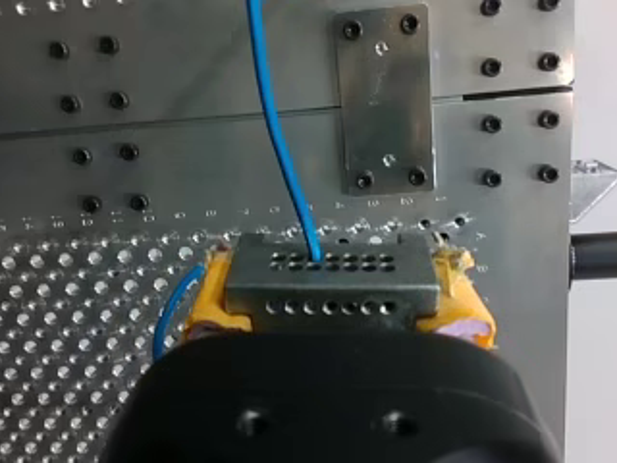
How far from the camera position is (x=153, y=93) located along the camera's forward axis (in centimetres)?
34.5

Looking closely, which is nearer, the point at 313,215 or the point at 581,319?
the point at 313,215

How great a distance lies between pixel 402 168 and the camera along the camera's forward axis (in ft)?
1.090

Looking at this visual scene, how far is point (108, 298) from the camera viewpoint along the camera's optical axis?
1.269 ft

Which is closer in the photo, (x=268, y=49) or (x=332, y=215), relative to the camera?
(x=268, y=49)

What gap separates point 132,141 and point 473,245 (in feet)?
0.706

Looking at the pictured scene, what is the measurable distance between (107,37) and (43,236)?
13.4 cm

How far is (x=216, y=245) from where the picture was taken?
1.199 ft

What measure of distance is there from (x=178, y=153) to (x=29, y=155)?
0.311 ft

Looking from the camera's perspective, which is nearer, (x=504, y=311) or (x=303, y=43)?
(x=303, y=43)

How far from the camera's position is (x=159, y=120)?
0.349 meters

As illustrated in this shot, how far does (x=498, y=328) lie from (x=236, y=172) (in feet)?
0.619

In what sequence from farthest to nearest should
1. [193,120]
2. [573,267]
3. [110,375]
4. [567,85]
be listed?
[110,375] → [573,267] → [193,120] → [567,85]

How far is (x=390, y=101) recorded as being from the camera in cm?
32.3

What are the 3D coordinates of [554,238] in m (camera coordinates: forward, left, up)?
(0.335, -0.145, -0.004)

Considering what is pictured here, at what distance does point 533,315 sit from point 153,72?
0.270m

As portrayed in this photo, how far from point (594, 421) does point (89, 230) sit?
1.197 feet

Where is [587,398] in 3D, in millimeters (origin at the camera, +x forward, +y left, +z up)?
(396, -194, -116)

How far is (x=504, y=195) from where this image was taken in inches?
13.09

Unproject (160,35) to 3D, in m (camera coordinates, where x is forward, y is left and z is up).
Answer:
(0.335, 0.084, 0.111)

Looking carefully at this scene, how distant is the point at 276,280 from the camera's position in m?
0.115

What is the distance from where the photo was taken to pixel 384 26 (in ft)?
1.025

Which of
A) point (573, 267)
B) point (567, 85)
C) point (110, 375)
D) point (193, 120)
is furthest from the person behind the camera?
point (110, 375)
